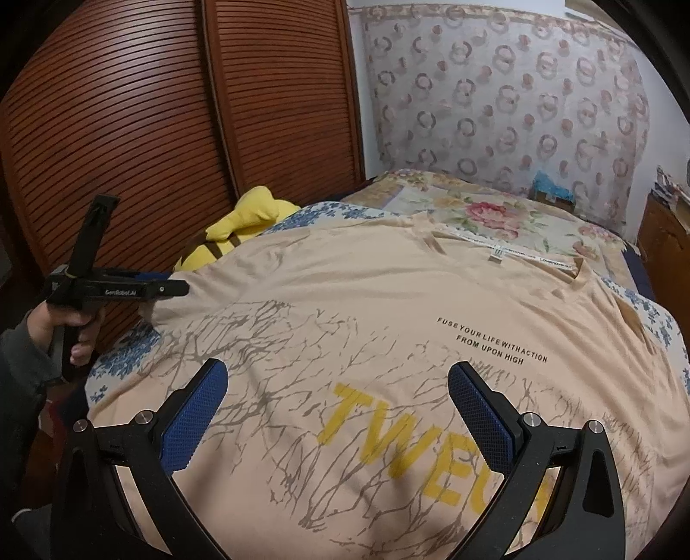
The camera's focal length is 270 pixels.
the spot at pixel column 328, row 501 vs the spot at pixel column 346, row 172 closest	the spot at pixel column 328, row 501
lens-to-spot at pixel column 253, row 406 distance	6.8 inches
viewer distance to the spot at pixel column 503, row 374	6.6 inches
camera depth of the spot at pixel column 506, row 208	40.7 inches
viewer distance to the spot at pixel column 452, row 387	4.1 inches
